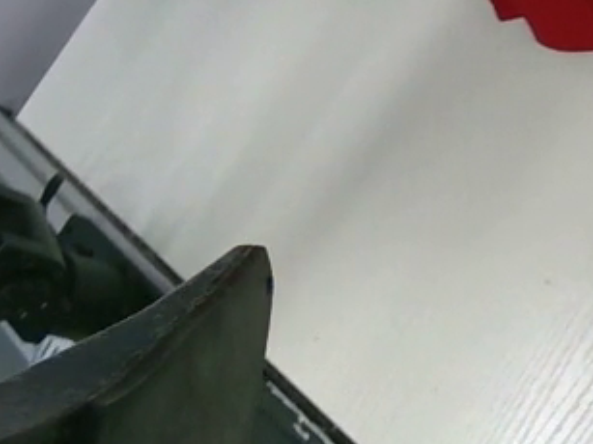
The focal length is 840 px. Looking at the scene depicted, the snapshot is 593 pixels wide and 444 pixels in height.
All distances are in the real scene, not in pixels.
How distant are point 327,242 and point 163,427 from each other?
50.1 cm

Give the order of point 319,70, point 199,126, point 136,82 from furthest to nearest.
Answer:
point 136,82
point 199,126
point 319,70

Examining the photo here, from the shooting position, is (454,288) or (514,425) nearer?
(514,425)

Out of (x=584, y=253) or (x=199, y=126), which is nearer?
(x=584, y=253)

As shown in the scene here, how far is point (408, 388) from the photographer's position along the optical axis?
52.3cm

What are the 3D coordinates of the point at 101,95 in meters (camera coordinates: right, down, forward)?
(-0.175, -0.117, 0.802)

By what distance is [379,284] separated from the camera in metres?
0.557

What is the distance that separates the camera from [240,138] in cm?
67.9

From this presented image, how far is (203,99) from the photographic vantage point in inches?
28.30

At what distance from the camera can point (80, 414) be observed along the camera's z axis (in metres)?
0.081

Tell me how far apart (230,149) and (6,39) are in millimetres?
329

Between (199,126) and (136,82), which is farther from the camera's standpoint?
(136,82)

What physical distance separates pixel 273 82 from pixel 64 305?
0.227 meters

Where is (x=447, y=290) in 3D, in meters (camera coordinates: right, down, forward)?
(0.096, 0.043, 0.525)

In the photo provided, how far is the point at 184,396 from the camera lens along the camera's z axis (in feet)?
0.342

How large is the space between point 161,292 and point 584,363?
34.2 centimetres

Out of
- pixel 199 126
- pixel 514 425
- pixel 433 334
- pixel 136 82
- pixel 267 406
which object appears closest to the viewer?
pixel 514 425

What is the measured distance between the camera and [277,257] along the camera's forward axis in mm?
620

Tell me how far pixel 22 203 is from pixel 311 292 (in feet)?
0.684

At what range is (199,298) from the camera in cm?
11.7

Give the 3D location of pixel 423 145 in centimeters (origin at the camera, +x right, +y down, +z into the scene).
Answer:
(8.9, -5.3, 56.8)

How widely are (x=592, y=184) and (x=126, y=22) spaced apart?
49.9cm

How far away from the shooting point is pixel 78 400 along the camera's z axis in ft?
0.279
